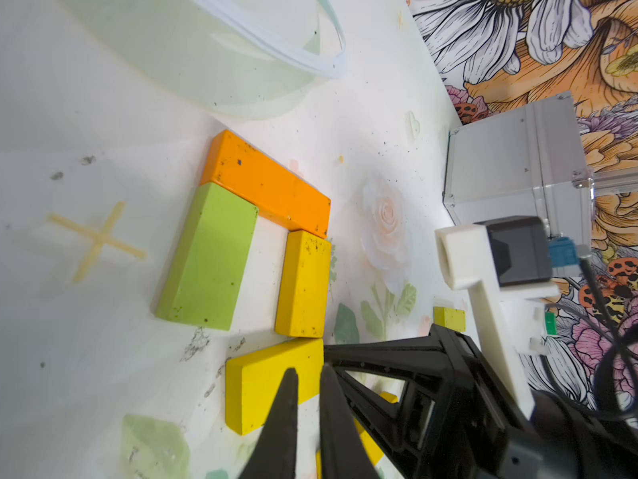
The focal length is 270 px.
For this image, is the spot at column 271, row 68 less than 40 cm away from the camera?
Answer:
Yep.
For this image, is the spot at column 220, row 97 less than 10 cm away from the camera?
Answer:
Nope.
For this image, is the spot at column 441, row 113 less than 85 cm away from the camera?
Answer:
Yep.
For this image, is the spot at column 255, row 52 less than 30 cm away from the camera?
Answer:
Yep.
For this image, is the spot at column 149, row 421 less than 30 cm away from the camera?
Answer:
Yep.
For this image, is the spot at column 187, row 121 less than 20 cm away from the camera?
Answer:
Yep.
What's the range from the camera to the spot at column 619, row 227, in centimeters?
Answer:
~63.7 cm.
